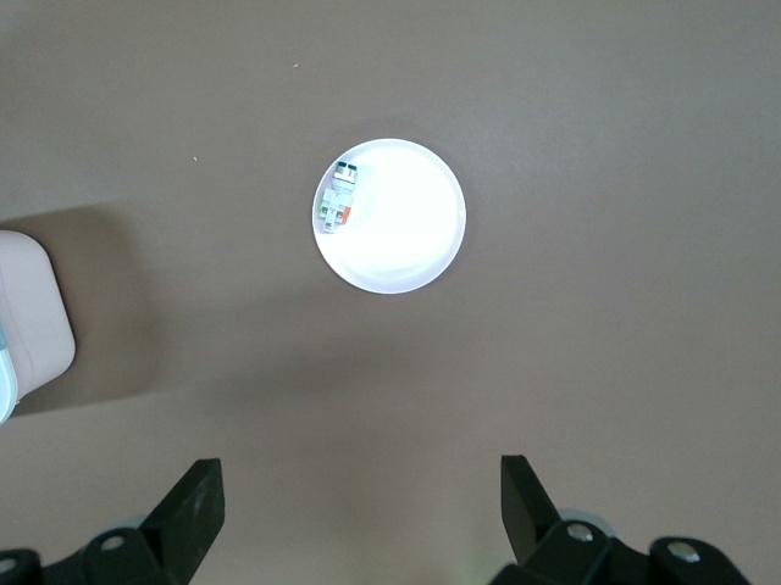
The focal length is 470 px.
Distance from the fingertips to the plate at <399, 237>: 442 millimetres.
